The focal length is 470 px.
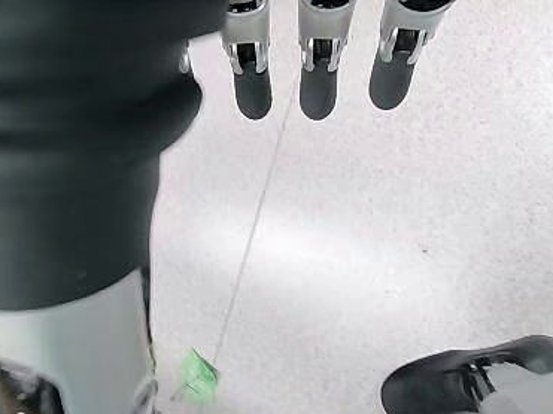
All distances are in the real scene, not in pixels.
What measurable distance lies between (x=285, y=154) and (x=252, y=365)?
33.2cm

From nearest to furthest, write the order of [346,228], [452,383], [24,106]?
[24,106] < [452,383] < [346,228]

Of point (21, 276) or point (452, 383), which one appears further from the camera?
point (452, 383)

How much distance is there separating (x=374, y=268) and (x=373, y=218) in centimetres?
6.8

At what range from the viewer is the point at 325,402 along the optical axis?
24.62 inches

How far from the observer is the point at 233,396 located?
0.72 metres

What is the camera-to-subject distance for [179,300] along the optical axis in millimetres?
844

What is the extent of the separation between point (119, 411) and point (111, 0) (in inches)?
2.46

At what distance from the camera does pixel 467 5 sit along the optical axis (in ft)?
2.03

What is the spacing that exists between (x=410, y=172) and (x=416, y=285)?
5.71 inches

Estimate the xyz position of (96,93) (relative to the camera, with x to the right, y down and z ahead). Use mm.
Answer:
(-21, -13, 54)

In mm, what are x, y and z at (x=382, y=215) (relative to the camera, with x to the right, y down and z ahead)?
(139, 11, 628)

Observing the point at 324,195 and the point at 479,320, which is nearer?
the point at 479,320

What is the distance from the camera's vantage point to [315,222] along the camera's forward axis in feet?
2.26

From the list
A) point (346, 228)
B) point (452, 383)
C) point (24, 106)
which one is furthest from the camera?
point (346, 228)

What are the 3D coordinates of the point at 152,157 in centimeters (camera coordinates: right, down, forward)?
(-1.7, -0.7, 6.3)

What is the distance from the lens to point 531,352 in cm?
48.2

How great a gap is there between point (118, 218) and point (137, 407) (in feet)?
0.12

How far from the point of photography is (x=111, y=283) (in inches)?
2.64

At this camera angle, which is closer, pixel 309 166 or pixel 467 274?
pixel 467 274

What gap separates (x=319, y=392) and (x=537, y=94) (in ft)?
1.49

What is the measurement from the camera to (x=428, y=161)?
0.61 meters

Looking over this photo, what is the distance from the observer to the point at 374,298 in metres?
0.61
